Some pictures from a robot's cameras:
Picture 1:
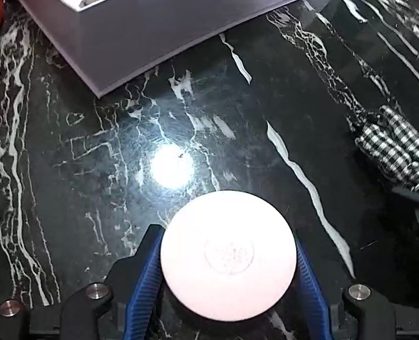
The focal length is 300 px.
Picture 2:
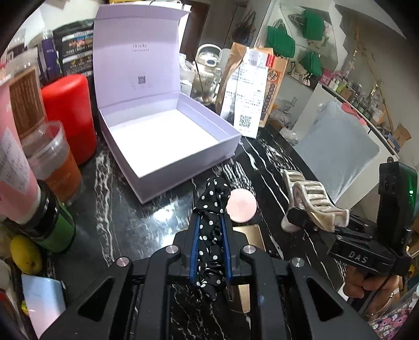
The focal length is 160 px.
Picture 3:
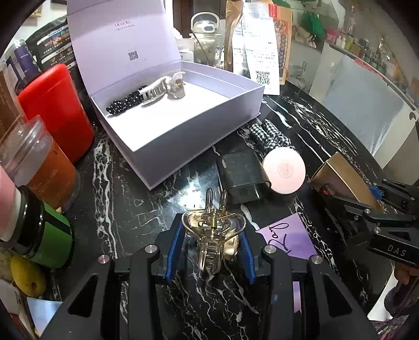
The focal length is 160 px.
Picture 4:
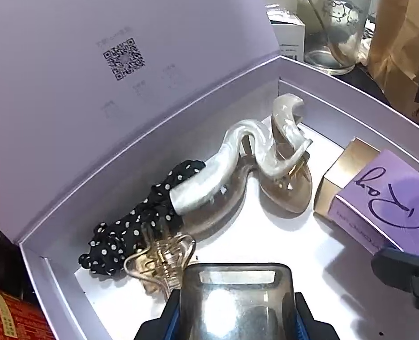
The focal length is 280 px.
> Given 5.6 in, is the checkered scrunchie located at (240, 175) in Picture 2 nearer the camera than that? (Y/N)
N
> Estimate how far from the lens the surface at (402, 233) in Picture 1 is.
5.3 in
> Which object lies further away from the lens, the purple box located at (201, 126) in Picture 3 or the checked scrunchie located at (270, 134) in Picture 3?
the checked scrunchie
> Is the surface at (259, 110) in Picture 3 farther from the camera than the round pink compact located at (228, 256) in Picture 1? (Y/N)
Y
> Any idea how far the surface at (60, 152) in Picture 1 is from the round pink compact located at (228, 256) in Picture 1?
4.2 in
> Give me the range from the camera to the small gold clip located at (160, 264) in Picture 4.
5.7 in
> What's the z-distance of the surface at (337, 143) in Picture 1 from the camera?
6.4 in
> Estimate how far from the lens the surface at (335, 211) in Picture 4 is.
4.4 in
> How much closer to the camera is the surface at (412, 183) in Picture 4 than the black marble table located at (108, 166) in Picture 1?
1.6 in
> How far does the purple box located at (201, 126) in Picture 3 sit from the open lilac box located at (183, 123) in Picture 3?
1.1 in
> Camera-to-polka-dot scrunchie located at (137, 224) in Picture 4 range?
6.3 in
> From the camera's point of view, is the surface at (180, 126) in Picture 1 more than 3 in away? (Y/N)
Y
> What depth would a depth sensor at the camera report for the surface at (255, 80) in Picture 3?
11.6 in
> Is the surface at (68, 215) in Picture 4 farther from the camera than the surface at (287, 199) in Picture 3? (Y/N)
N
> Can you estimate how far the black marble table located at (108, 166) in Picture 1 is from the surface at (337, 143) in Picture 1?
5.0 in
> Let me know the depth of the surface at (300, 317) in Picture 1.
4.6 in
